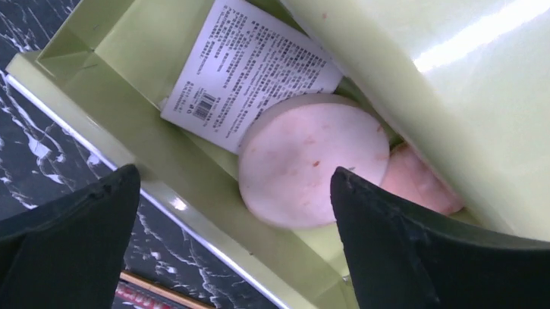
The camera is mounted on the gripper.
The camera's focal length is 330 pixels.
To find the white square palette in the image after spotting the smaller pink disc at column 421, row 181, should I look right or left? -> Left
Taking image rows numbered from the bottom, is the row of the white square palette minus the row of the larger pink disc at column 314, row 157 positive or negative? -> Positive
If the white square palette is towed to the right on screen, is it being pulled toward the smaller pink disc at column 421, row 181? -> Yes
